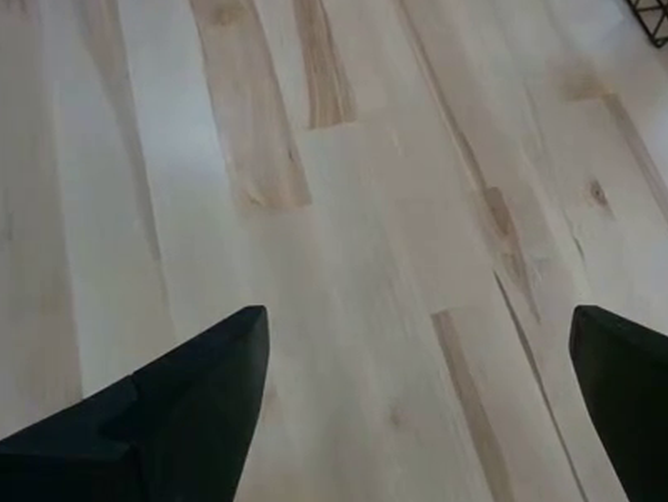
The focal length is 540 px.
how far is the spot at (632, 399) from the spot at (209, 271) in real life
Use centimetres. -> 24.3 centimetres.
Compared with the spot at (388, 262), is the spot at (427, 52) farther from the camera? -> Yes.
Length of the straight line joining the spot at (279, 30) and the spot at (427, 52)? Use centimetres. -> 9.9 centimetres.
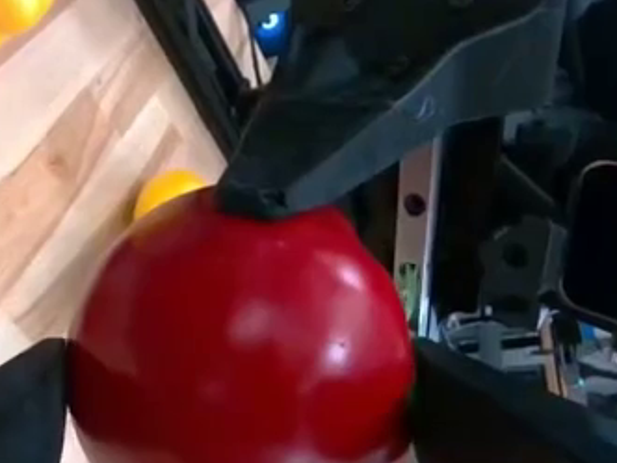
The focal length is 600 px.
how far is the spot at (60, 430) from the spot at (337, 105) in real life
Use centimetres. -> 7.5 centimetres.
Compared with the spot at (60, 430), is the spot at (337, 105) farther from the camera? -> Yes.
Length of the straight line joining the spot at (376, 140) and the spot at (90, 300)? Use centimetres. -> 5.6 centimetres.
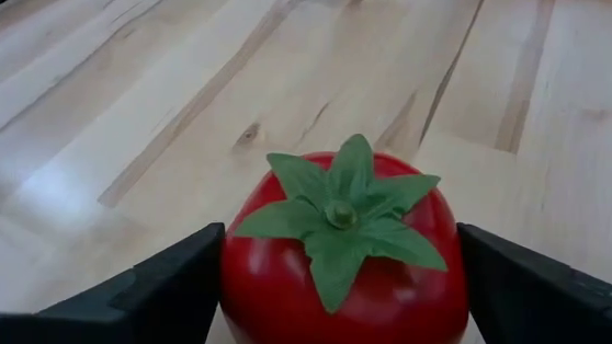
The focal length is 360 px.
how far is the spot at (505, 107) from the spot at (19, 207) in real life
Use centimetres. -> 25.4 centimetres.
Compared with the spot at (505, 107), is the spot at (466, 241) farther from the camera? -> No.
Length of the straight line joining the spot at (573, 104) and the spot at (211, 247)? Use centimetres. -> 19.9 centimetres.
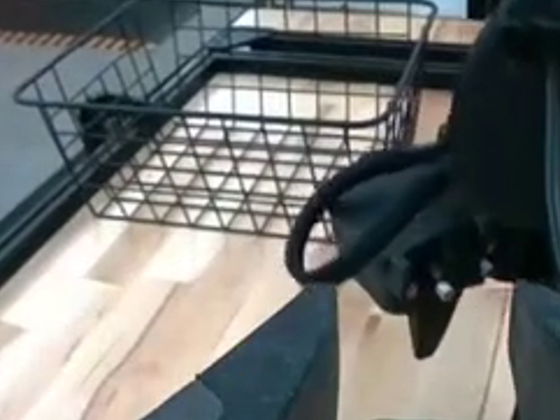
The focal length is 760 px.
how far is the spot at (256, 404) from the spot at (235, 124) in real life
Use centimetres. -> 67.1 centimetres.
Compared with the spot at (361, 397), is the spot at (537, 119) farther from the camera? -> No.
Length of the straight line joining the spot at (52, 26) and the spot at (361, 397)? Use centimetres. -> 324.2 centimetres.
